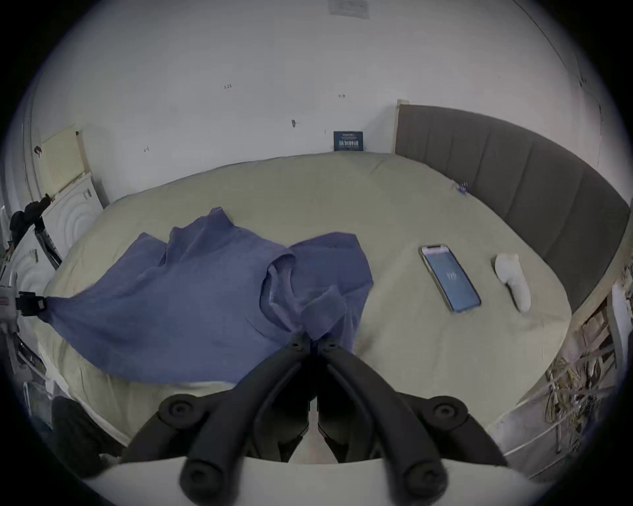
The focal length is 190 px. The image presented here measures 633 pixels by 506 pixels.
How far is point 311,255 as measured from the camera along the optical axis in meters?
0.298

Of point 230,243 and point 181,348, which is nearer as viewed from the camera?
point 181,348

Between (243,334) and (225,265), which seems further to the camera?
(225,265)

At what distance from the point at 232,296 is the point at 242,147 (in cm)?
99.3

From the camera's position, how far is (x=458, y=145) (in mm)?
459

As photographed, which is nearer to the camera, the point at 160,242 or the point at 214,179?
the point at 160,242

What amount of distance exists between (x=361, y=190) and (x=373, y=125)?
2.406 ft

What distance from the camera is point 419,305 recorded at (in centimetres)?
24.1

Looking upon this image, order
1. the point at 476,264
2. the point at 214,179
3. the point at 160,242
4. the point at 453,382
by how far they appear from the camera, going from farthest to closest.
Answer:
1. the point at 214,179
2. the point at 160,242
3. the point at 476,264
4. the point at 453,382

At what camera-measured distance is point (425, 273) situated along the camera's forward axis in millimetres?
282

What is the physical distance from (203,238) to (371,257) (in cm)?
32.5

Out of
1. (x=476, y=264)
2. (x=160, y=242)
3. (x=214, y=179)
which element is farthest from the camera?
(x=214, y=179)

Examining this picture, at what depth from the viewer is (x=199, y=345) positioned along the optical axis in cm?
18.5

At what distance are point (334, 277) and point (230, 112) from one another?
1.073m

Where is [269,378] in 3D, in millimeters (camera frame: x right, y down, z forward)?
(-19, 51, 64)

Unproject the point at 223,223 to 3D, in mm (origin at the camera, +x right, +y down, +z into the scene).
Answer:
(-202, -66, 372)

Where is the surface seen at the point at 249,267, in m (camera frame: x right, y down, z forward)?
(-0.104, 0.021, 0.279)

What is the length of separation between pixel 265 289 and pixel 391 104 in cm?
121.0

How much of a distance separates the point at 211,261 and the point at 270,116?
0.927 m

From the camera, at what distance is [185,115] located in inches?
27.66

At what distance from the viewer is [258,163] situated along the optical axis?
2.814 ft

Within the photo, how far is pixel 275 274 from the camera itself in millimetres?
261

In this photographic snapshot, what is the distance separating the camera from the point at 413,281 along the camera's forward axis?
10.74 inches
